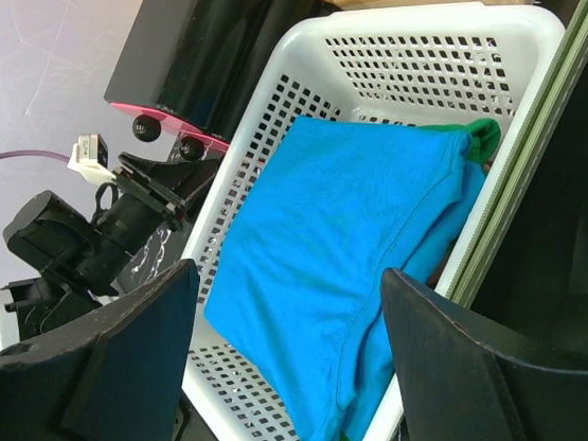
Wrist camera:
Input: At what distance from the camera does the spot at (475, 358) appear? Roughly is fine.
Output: 3 inches
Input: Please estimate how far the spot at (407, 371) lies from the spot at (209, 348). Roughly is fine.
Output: 13 inches
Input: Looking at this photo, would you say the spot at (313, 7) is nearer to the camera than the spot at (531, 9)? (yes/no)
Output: No
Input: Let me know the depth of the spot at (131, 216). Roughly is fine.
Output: 18 inches
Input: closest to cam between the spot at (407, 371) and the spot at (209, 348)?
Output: The spot at (407, 371)
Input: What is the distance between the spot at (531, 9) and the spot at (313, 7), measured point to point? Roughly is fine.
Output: 10 inches
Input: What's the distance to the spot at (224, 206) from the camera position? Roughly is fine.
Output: 16 inches
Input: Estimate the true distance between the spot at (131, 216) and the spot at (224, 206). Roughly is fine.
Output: 5 inches
